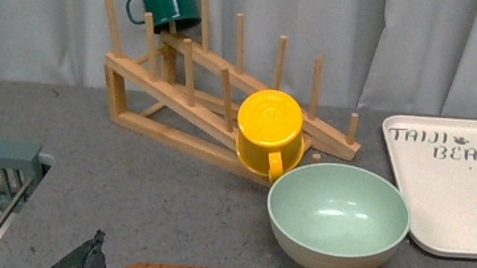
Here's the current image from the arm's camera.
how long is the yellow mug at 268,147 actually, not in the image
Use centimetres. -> 9.3 centimetres
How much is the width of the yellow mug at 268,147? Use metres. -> 0.064 metres
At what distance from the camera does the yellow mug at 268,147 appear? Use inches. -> 20.9 inches
